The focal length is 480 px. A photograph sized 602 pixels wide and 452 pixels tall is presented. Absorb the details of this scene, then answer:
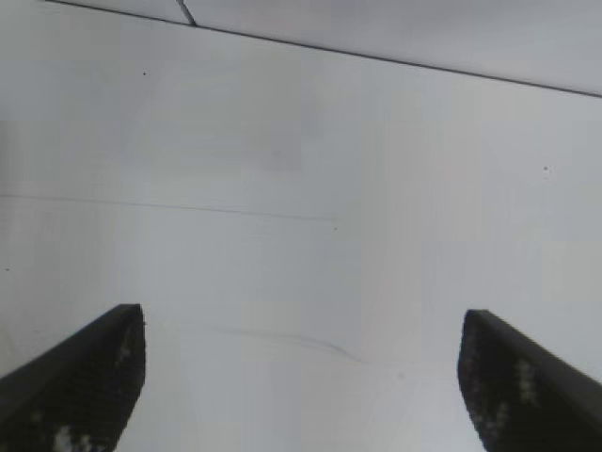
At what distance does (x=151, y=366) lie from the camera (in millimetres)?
312

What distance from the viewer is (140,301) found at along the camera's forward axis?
0.32 meters

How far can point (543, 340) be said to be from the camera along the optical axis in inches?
12.16
